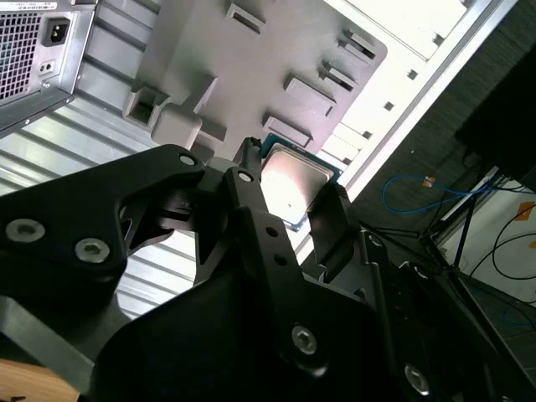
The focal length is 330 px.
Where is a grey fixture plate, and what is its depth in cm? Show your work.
Pixel: (278, 42)
Opposite edges: (138, 78), (368, 78)
Span in the image = 368 − 138 = 230 px
True span ≈ 24.6 cm
Distance = focal length × true span ÷ span in the image = 330 × 24.6 ÷ 230 = 35.3 cm
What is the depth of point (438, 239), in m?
1.416
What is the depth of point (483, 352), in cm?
9.2
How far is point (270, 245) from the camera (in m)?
0.083
